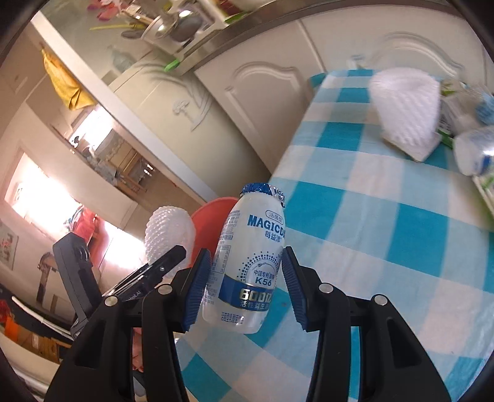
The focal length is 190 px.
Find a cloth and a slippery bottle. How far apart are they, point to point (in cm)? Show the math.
Cloth: at (378, 221), depth: about 13.8 cm
Slippery bottle: at (240, 285), depth: about 9.5 cm
Difference in the image plane: about 12.1 cm
Depth difference = 13.8 - 9.5 = 4.3 cm
Total distance = sqrt(difference in the image plane^2 + depth difference^2) = sqrt(12.1^2 + 4.3^2) = 12.8 cm
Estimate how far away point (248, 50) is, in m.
0.365
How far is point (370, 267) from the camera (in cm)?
12.4
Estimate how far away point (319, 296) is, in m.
0.069
